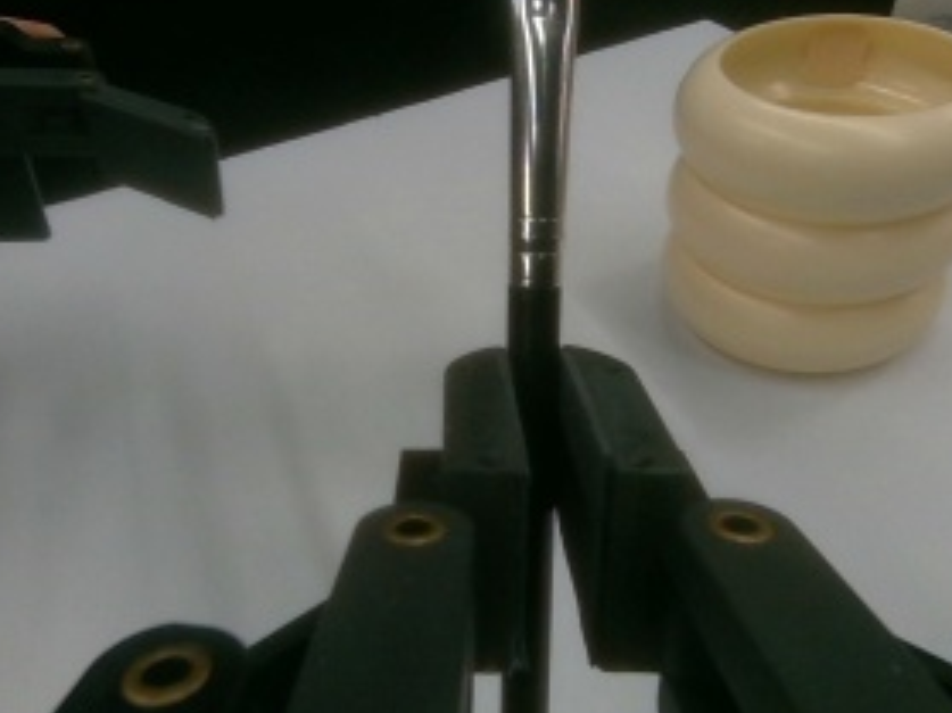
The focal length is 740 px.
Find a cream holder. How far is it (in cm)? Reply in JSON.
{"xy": [769, 264], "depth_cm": 24.4}
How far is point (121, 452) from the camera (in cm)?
28.6
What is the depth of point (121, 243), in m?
0.393
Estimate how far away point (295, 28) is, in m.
0.823
